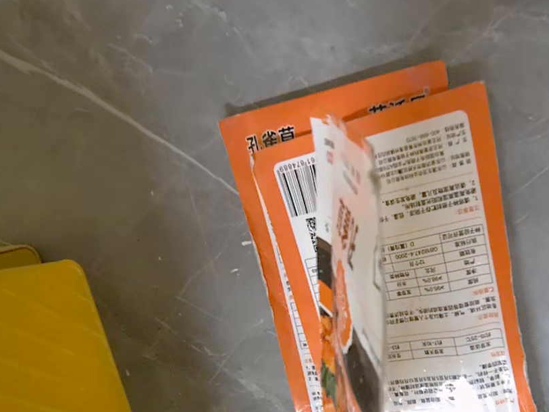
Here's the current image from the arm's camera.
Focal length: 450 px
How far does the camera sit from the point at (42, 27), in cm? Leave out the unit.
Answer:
29
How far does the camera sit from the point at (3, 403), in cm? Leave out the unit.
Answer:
17
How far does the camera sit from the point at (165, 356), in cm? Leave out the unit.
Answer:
30
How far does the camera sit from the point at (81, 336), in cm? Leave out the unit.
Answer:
20
